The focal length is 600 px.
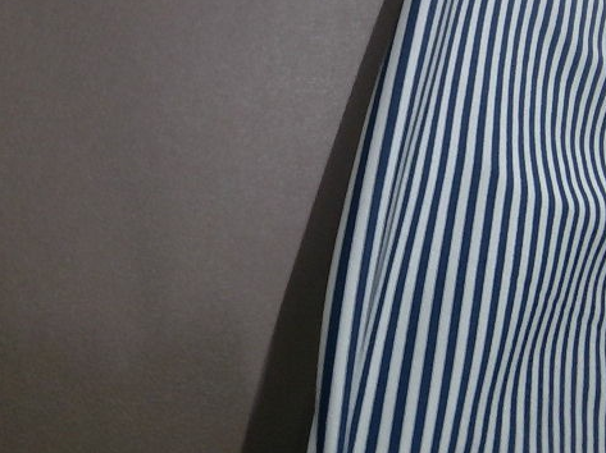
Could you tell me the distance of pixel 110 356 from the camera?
150mm

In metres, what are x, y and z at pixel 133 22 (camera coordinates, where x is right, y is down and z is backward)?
(-0.048, -0.058, -0.167)

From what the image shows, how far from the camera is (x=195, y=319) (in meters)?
0.163

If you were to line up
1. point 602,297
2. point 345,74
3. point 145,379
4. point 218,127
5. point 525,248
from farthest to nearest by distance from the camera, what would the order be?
point 602,297
point 525,248
point 345,74
point 218,127
point 145,379

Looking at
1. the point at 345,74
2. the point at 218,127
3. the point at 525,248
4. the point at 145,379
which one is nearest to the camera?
the point at 145,379

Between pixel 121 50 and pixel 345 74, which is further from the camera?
pixel 345 74

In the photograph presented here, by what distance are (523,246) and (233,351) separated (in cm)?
11.9

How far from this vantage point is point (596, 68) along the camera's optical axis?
257mm

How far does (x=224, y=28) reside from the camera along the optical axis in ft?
0.595

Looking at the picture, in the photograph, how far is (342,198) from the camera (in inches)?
7.58

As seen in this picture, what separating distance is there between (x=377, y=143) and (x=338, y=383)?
7.8 cm

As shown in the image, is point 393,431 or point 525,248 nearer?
point 393,431

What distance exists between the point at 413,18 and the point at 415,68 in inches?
0.70

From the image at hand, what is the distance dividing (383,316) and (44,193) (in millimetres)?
110

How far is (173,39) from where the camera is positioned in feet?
0.565

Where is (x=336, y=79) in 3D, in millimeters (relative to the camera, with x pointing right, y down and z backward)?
(11, -49, -199)

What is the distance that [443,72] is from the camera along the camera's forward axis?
0.218 metres

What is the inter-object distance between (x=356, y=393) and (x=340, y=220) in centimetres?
5.3

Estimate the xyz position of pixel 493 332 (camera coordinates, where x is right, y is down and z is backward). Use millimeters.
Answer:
(69, 38, -218)

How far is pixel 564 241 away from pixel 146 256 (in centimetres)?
16.0

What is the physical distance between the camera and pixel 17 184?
0.476 feet

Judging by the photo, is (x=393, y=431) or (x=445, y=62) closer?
(x=393, y=431)

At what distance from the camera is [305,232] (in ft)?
0.604
